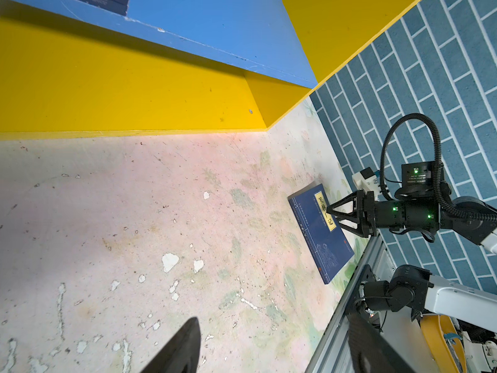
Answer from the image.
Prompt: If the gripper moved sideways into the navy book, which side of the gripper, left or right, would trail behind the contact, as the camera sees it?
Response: left

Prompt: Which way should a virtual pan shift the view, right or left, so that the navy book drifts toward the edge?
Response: left

